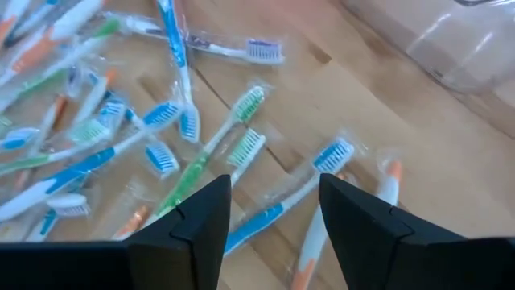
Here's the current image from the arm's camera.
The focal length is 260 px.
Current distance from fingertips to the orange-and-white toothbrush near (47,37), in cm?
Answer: 28.3
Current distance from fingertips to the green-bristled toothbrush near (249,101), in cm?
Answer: 11.0
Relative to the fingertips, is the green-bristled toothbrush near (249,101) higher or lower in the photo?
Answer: higher
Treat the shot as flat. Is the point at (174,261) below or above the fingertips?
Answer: below
